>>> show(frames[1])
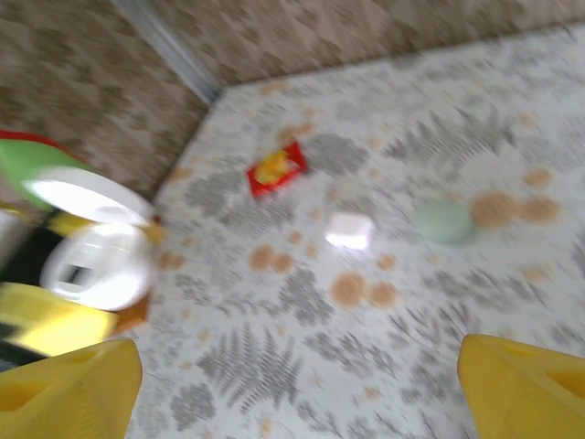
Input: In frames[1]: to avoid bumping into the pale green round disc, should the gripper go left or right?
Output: left
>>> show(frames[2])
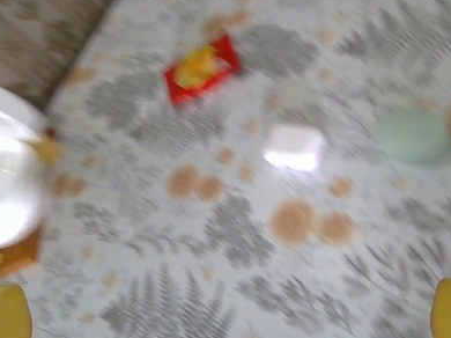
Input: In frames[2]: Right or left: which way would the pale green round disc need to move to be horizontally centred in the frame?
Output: left
